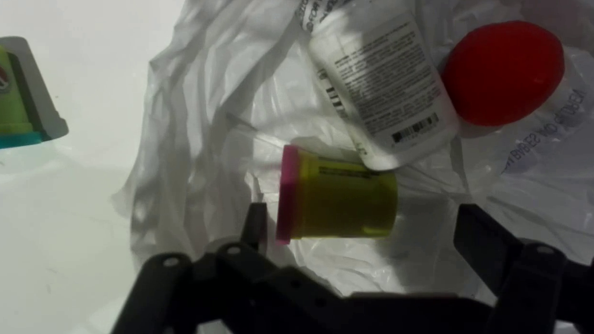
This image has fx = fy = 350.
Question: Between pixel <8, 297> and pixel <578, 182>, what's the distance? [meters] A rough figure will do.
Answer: around 0.38 meters

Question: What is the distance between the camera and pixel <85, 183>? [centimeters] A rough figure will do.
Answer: around 22 centimeters

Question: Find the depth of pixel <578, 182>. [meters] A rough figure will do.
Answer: around 0.17 meters

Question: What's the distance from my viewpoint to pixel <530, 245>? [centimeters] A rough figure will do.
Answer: around 12 centimeters

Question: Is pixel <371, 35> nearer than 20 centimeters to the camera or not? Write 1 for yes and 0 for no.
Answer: 1

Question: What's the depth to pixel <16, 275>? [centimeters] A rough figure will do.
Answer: around 26 centimeters

